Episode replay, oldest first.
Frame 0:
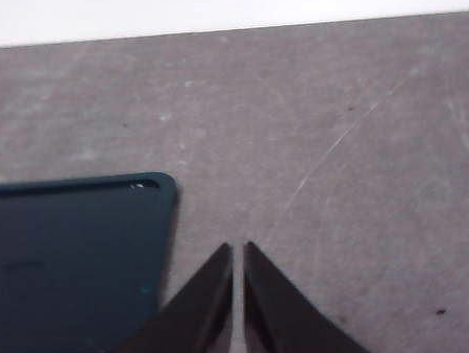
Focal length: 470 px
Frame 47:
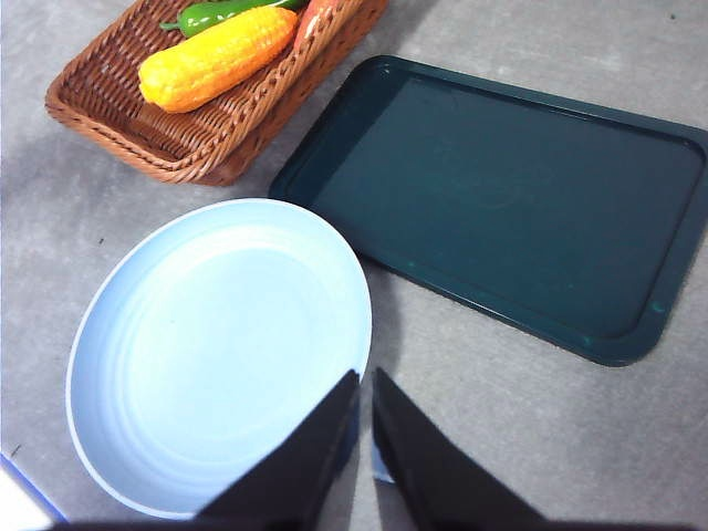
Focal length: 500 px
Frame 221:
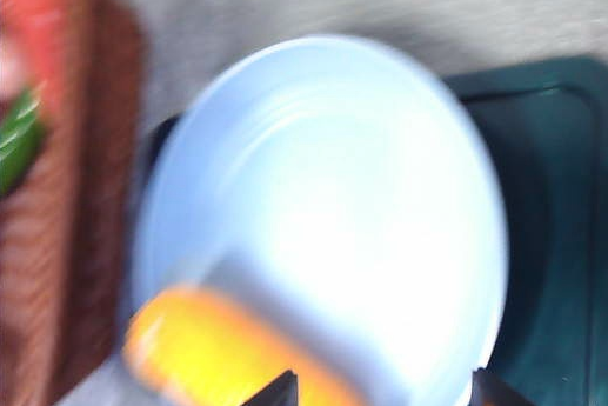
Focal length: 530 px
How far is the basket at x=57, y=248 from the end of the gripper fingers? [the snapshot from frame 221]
230 mm
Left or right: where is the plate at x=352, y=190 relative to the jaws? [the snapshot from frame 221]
left
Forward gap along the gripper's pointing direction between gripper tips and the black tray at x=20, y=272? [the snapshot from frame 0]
146 mm
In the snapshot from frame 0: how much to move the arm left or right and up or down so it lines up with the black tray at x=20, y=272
137 mm left; 112 mm down
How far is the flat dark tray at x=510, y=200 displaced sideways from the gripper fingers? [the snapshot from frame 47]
93 mm right
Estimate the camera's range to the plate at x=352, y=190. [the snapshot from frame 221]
244 mm
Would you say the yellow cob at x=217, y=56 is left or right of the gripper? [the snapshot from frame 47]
left
